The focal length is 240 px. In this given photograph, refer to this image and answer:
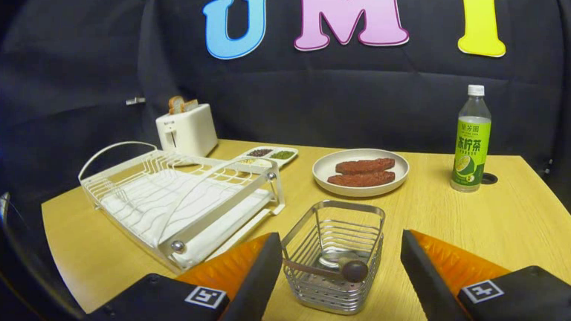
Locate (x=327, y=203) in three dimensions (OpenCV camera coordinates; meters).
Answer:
(0.041, 0.050, 0.241)

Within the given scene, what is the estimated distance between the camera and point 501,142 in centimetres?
50.8

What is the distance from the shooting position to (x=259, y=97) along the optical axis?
2.602 feet

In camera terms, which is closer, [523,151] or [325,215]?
[325,215]

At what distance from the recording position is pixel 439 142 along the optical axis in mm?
586

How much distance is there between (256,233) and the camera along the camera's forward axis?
14.33 inches

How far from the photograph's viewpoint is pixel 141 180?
59.8 centimetres

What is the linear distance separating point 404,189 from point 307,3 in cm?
65.4

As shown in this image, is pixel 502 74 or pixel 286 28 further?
pixel 286 28

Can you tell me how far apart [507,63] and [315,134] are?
65.0cm

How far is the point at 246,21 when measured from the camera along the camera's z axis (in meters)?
0.700

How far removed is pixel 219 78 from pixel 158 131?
1.140 ft

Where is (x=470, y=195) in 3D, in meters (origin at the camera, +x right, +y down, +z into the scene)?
(0.309, 0.080, 0.326)

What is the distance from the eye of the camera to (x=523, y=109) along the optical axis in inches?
17.28

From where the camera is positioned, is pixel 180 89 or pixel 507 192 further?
pixel 180 89

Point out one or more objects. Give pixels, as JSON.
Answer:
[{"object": "square silver wire basket", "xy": [334, 267]}, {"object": "white wire dish rack", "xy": [180, 200]}]

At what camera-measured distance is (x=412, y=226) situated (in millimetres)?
305

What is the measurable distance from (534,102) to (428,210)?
1.914ft
